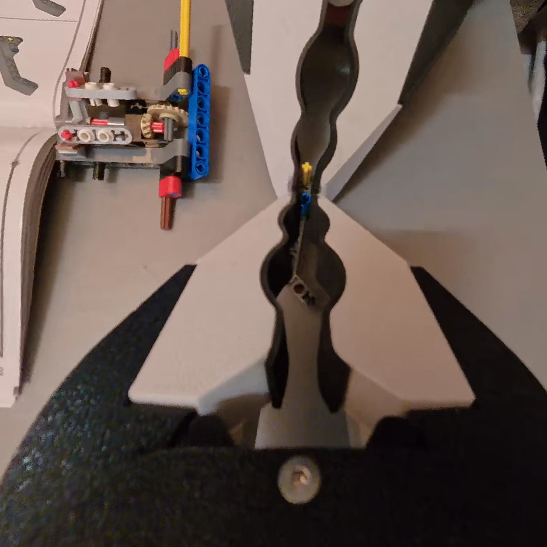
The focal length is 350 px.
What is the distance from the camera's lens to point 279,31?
12.1 cm

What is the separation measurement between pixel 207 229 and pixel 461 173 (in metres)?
0.136

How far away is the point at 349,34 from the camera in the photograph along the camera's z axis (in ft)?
0.391

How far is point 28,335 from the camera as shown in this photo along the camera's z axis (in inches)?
6.83

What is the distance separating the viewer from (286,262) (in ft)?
0.359

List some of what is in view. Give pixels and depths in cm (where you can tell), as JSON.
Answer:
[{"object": "yellow axle", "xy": [306, 170], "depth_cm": 15.5}, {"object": "blue pin", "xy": [305, 199]}, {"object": "dark grey beam", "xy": [301, 265], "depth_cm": 17.2}, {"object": "partly built model", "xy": [137, 122]}]

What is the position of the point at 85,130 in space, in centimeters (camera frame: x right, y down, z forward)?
(-8.3, -6.6, 15.9)

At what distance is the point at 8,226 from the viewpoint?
0.161 m

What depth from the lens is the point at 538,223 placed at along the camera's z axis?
16.7 centimetres

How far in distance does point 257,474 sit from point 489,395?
4.4cm

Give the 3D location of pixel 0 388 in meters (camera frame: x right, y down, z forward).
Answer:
(-0.115, 0.047, 0.167)

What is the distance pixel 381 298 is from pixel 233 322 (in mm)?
36

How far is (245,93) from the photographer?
0.615 feet

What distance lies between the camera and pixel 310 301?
165 mm
